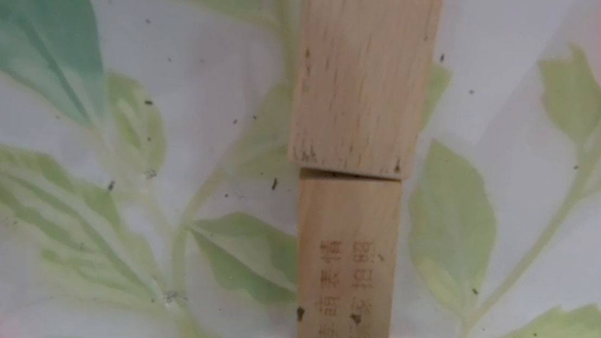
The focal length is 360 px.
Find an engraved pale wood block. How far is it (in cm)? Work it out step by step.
Position in the image: (346, 206)
Opposite edges: (297, 310), (390, 314)
Size in the image = √((390 − 297)² + (314 − 310)²) = 93 px
Real size ≈ 2.4 cm
Depth = focal length × real size ÷ size in the image = 360 × 2.4 ÷ 93 = 9.3 cm
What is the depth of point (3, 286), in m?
0.10
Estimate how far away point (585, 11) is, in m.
0.09
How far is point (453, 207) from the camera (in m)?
0.10
